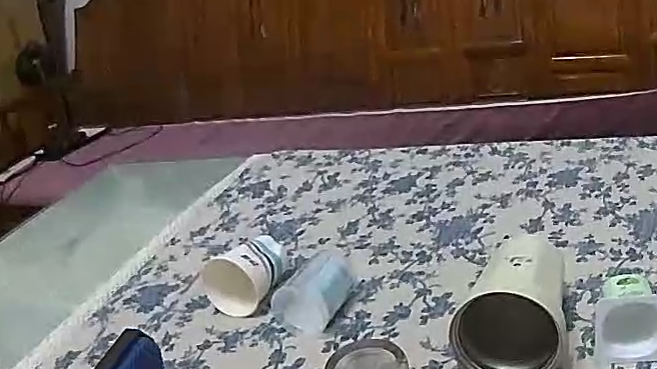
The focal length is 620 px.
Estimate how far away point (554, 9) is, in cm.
153.8
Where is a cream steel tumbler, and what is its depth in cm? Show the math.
Position in the image: (512, 313)
Edges: (452, 315), (563, 308)
Apparent size = √((563 − 452)² + (315 − 308)²) = 111 px
Physical size ≈ 8.7 cm
Depth = focal length × physical size / apparent size = 620 × 8.7 / 111 = 48.6 cm
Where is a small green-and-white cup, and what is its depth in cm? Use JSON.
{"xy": [630, 315], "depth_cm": 46.5}
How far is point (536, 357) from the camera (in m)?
0.479
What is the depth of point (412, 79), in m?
1.681
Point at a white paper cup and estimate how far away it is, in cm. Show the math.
Position in the image: (242, 274)
Edges: (232, 248), (263, 305)
Apparent size = √((263 − 232)² + (305 − 248)²) = 65 px
Physical size ≈ 6.7 cm
Depth = focal length × physical size / apparent size = 620 × 6.7 / 65 = 63.9 cm
